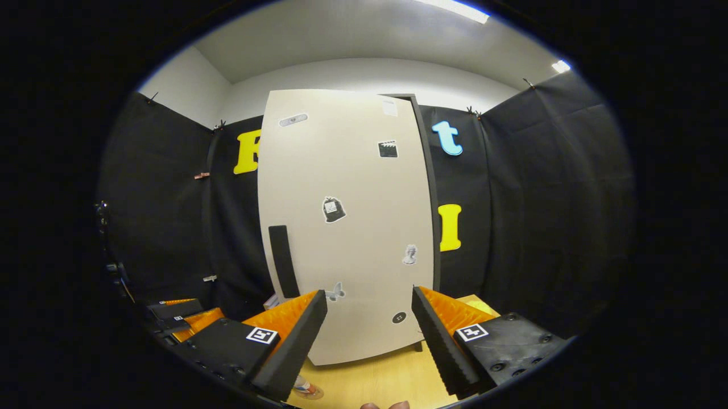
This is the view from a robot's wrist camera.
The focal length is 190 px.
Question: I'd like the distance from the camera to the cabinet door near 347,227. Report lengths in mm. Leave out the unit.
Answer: 348

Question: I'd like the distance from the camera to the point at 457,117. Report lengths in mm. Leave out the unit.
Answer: 1028

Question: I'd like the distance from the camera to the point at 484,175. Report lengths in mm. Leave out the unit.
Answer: 1012

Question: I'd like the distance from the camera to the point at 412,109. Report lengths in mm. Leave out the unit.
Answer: 415

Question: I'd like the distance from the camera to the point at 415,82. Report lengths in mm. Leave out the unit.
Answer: 1062

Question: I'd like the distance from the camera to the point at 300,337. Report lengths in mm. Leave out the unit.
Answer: 77

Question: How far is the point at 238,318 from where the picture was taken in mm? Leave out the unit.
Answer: 701

